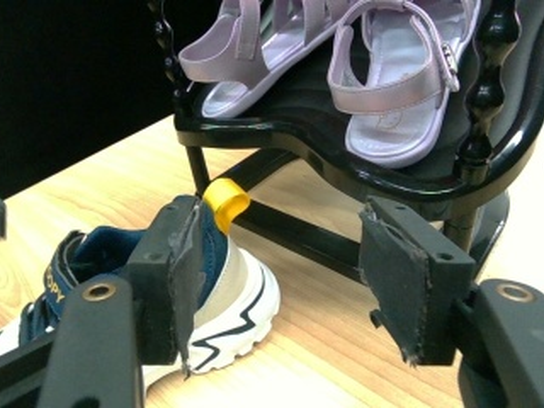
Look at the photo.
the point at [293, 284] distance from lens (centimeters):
29.4
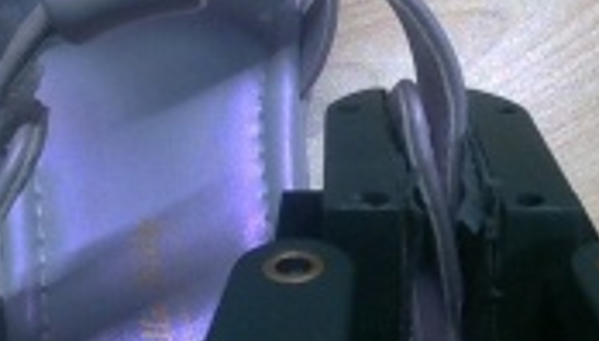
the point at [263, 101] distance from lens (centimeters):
13.5
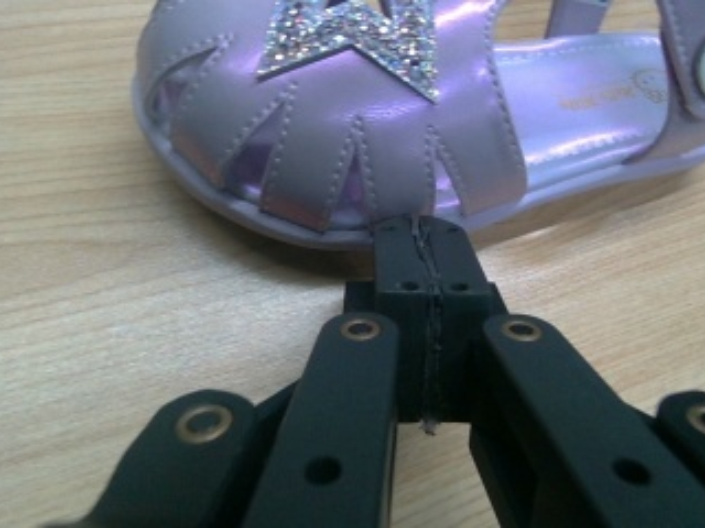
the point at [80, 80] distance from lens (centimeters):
12.6
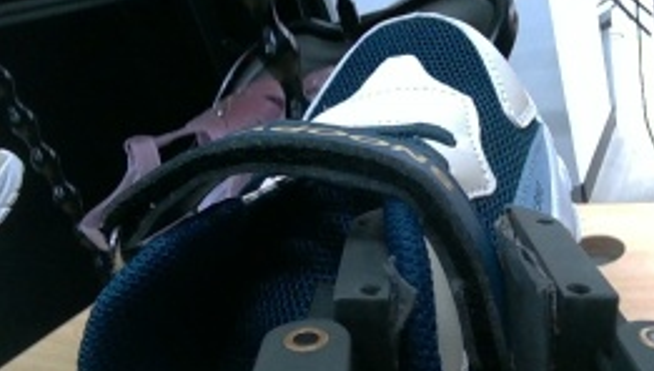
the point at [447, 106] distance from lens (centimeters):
14.1
